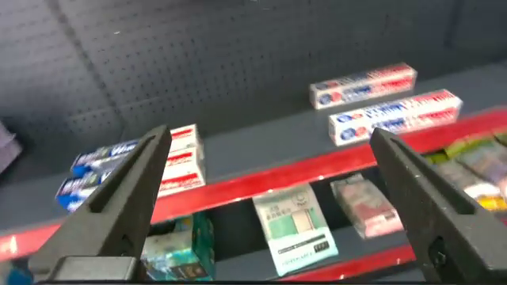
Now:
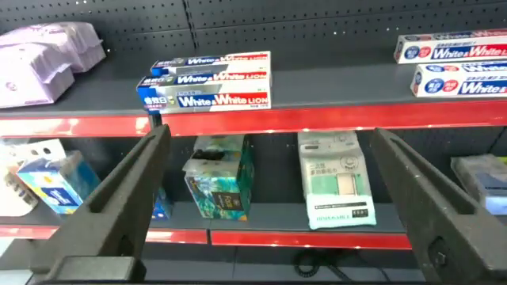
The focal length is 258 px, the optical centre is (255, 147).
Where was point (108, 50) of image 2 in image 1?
[24, 142]
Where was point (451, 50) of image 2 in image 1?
[355, 91]
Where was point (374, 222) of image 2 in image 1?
[336, 252]
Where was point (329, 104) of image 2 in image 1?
[260, 169]
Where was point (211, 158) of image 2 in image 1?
[163, 232]
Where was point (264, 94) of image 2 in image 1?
[195, 174]
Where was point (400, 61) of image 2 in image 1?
[317, 107]
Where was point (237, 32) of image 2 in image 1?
[162, 101]
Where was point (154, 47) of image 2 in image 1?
[76, 131]
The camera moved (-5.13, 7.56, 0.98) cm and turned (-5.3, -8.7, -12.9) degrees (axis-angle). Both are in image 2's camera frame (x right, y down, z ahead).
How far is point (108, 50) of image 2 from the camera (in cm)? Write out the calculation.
Same point in image 1: (24, 142)
Lens distortion: too large to triangulate
Estimated depth ≈ 69.1 cm
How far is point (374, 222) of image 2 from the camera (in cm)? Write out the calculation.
Same point in image 1: (336, 252)
Lens distortion: small
Without the rotation = (336, 252) rotated by (5.3, 8.7, 12.9) degrees = (353, 250)
Shift in y = 250 − 222 = 28 px
Pixels from centre = 250 − 147 = 103 px
Depth = (focal length × move down − pixels from centre × move ahead) ÷ shift = (258 × 7.56 − 103 × 0.98) ÷ 28 = (1950.48 − 100.94) ÷ 28 = 1849.54 ÷ 28 = 66.1 cm
